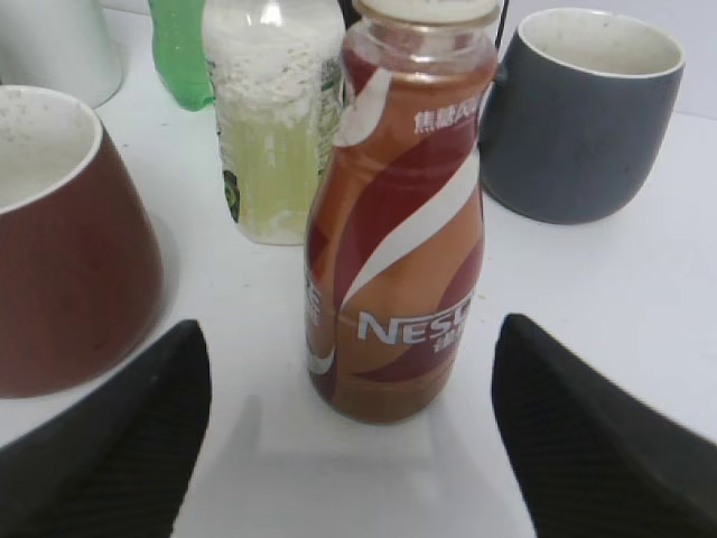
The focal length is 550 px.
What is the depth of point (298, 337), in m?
0.23
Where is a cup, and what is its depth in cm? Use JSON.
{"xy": [81, 263], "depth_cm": 17.5}
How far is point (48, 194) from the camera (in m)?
0.16
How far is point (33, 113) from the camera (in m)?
0.20
